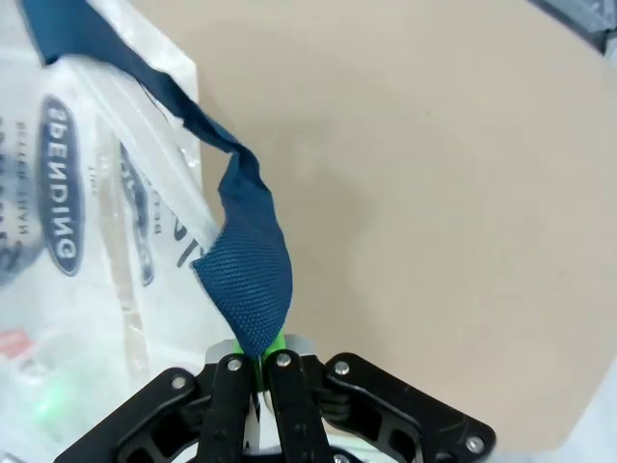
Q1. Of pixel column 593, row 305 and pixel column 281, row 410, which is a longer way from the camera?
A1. pixel column 593, row 305

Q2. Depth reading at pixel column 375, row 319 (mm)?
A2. 373

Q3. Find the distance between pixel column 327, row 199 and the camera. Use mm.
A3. 357

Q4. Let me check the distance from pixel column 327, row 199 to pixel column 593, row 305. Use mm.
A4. 374

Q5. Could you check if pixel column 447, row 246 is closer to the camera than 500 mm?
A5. Yes.

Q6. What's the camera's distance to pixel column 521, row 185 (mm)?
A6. 333

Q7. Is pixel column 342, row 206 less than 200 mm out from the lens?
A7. No.

